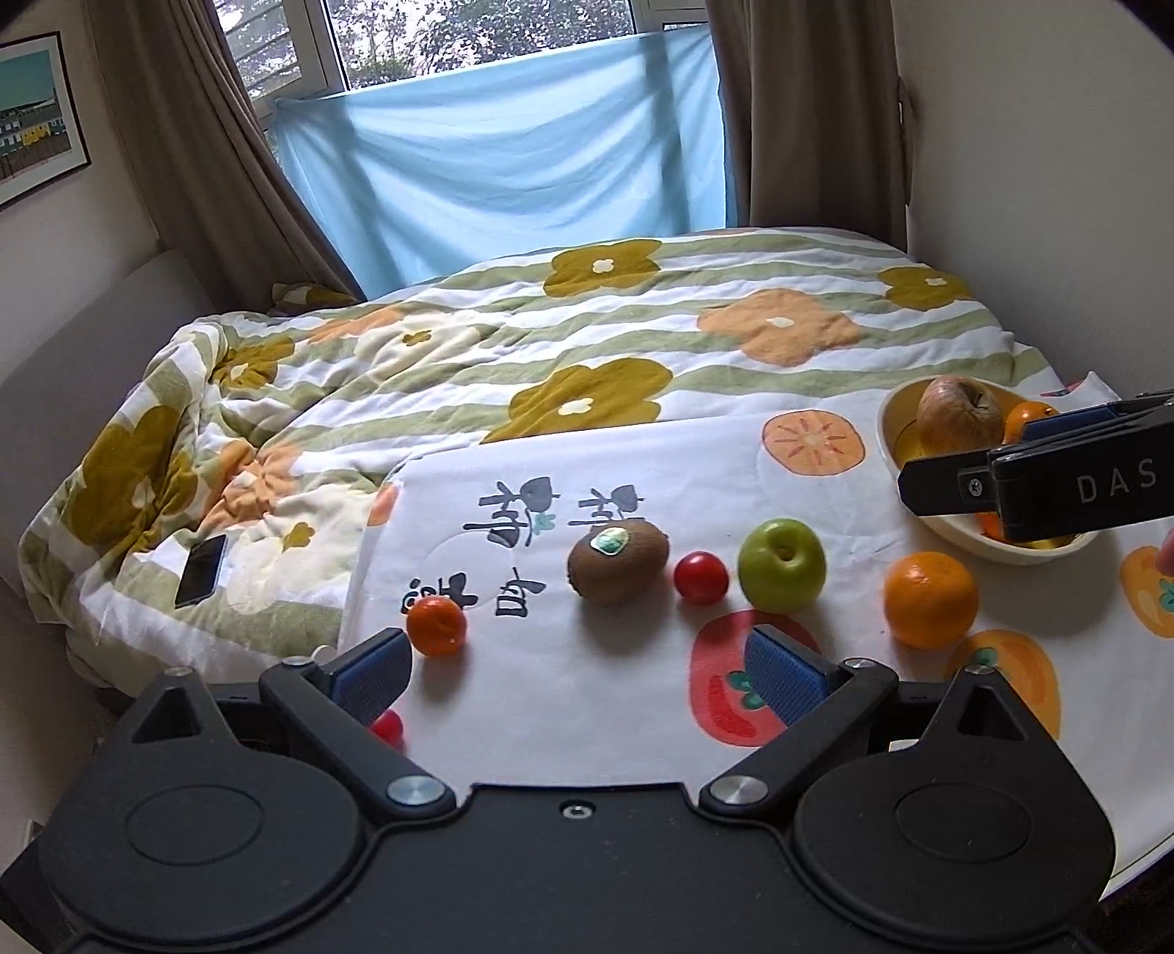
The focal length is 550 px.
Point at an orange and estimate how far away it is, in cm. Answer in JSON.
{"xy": [930, 600], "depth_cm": 23.9}
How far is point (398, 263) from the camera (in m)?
1.513
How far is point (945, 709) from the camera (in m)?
0.073
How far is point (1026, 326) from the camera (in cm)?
84.7
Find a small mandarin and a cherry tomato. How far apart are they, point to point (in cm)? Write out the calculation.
Small mandarin: pixel (437, 626), depth ~ 30.1 cm
Cherry tomato: pixel (701, 578), depth ~ 30.1 cm
Offset across the image ~ 15.2 cm
Depth offset = 30.1 - 30.1 = 0.0 cm
Distance = sqrt(offset across the image**2 + depth offset**2) = sqrt(15.2**2 + 0.0**2) = 15.2 cm
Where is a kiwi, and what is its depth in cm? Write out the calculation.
Pixel: (618, 562)
Opposite edges: (567, 575), (669, 550)
Span in the image = sqrt((669 - 567)**2 + (575 - 550)**2) = 105 px
Physical span ~ 6.1 cm
Distance = focal length * physical span / span in the image = 550 * 6.1 / 105 = 32.0 cm
